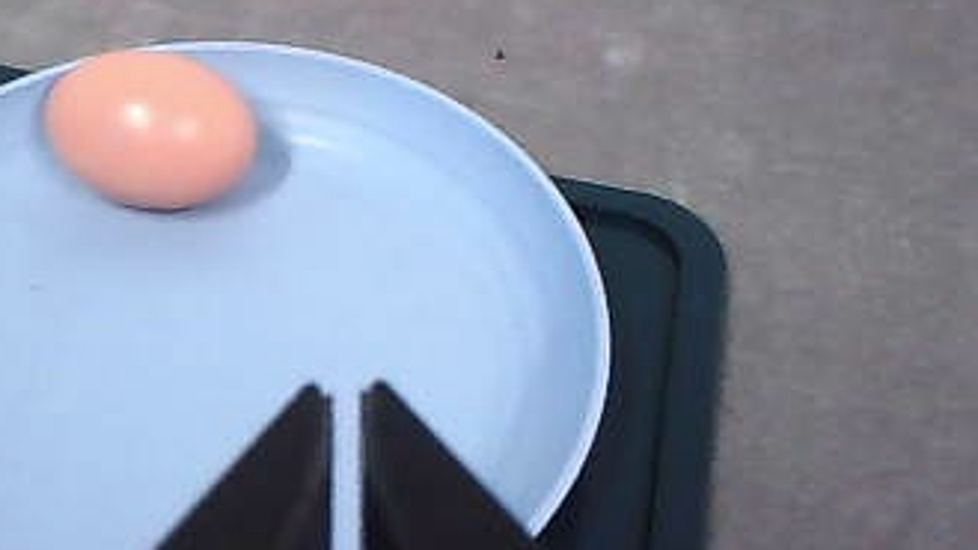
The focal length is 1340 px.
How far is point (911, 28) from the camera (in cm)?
45.6
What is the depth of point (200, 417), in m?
0.326
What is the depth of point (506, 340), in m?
0.338
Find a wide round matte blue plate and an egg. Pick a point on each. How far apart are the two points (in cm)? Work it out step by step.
Wide round matte blue plate: pixel (13, 370), depth ≈ 33.4 cm
Egg: pixel (147, 126), depth ≈ 35.0 cm
Offset across the image ≈ 6.8 cm
Depth offset = 35.0 − 33.4 = 1.6 cm
Straight-line distance = √(offset across the image² + depth offset²) = √(6.8² + 1.6²) = 7.0 cm
